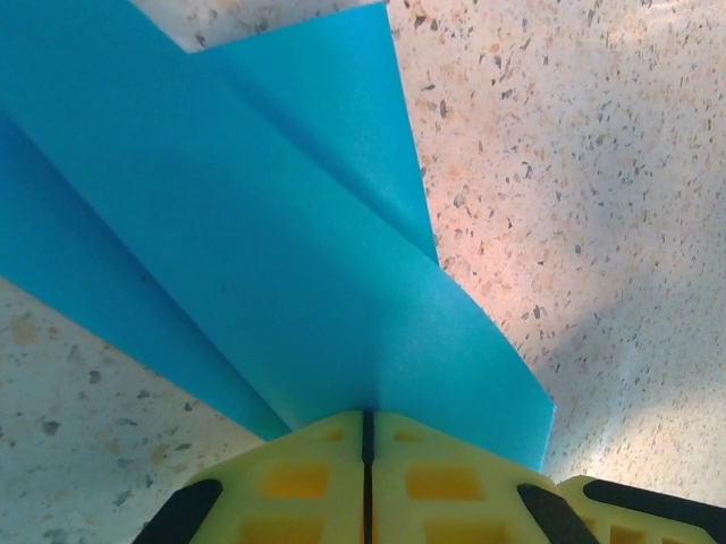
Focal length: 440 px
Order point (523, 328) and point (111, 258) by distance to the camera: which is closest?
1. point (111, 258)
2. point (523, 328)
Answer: 1.
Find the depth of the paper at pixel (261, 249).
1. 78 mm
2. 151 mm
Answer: 1.
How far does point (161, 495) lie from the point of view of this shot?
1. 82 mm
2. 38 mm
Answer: 1.
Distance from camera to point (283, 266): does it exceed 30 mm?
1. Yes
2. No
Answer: 1.
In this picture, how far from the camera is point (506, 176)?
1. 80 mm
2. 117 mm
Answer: 2.
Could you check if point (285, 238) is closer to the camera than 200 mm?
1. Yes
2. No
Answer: 1.
